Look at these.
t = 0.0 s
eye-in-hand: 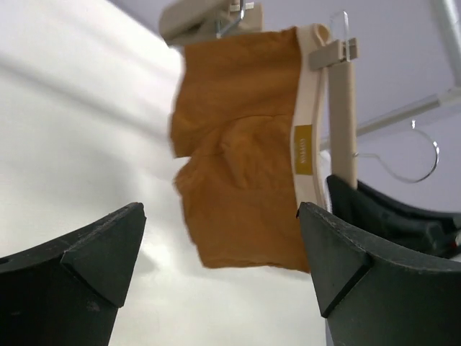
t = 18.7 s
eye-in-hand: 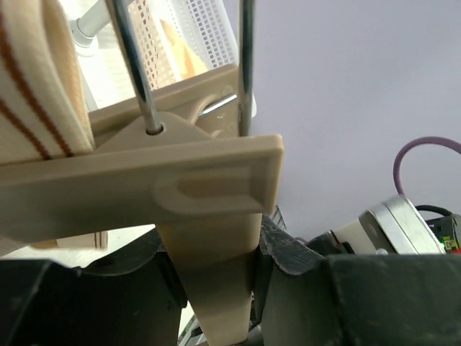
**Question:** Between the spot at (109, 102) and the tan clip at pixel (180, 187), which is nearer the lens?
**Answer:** The tan clip at pixel (180, 187)

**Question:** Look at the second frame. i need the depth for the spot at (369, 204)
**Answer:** 75.1 cm

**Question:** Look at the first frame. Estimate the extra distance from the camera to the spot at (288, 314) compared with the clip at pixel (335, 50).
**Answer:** 41.7 cm

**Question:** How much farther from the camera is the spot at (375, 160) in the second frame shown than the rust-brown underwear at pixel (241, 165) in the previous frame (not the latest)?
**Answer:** 35.1 cm

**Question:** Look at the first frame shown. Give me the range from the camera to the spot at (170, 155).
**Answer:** 55.2 cm

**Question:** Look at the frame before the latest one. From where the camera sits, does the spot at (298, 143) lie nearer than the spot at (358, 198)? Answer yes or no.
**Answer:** No

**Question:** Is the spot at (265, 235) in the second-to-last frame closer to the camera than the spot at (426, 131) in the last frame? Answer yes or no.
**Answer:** Yes

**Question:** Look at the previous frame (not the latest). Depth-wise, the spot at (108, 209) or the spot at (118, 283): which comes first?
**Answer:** The spot at (118, 283)

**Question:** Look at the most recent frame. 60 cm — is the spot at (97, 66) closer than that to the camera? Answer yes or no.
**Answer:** Yes

